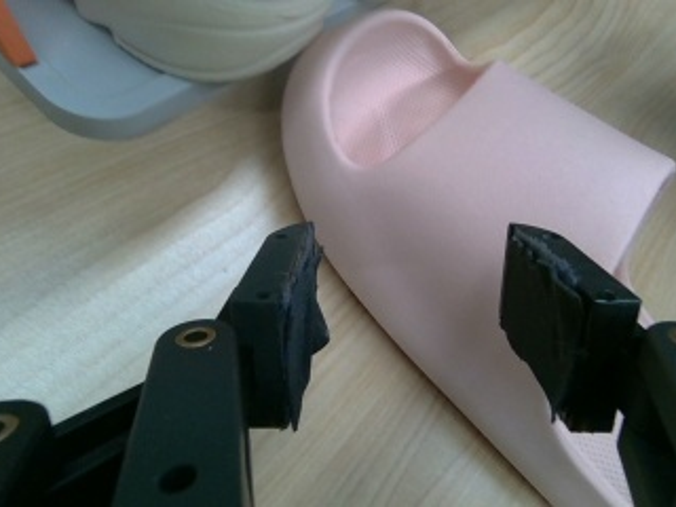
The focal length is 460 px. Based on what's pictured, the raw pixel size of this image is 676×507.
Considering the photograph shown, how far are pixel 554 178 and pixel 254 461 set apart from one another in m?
0.127

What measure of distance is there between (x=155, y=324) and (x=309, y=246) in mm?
75

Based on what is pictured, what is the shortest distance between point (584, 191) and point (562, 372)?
7.5cm

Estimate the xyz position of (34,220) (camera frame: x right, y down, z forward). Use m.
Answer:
(-0.094, -0.010, 0.147)

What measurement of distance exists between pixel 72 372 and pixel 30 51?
10.3 centimetres

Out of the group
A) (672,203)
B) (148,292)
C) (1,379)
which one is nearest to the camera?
(1,379)

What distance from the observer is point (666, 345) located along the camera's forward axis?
0.065 m

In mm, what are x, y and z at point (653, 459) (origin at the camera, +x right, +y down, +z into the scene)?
(47, 31, 65)

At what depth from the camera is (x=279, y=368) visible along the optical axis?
0.076 metres

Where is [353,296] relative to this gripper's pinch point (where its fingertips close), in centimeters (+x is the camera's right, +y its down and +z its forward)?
(-1.1, 1.0, 6.4)

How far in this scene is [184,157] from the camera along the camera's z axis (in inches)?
6.81

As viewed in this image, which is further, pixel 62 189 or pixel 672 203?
pixel 672 203

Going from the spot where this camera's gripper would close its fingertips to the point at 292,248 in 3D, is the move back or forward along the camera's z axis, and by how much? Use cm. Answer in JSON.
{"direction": "back", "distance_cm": 1.8}

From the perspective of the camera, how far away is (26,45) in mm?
149

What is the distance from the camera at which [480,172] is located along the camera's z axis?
0.466 ft

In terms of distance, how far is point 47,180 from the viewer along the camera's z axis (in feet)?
0.501

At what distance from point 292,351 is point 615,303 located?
0.054m

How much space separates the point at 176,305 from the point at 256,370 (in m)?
0.085

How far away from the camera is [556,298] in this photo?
8.0 centimetres

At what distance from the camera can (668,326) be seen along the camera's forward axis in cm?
6.9

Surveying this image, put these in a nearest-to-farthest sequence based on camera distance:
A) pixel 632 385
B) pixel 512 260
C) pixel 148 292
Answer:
pixel 632 385 → pixel 512 260 → pixel 148 292

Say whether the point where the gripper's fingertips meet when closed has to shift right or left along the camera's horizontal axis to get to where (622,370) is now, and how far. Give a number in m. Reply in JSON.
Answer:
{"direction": "right", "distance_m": 0.031}

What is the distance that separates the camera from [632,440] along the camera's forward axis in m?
0.070

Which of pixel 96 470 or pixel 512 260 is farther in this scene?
pixel 512 260

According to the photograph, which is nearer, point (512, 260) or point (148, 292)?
point (512, 260)

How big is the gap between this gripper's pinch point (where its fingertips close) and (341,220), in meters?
0.054

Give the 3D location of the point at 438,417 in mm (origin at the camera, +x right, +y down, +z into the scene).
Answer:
(38, 61, 169)
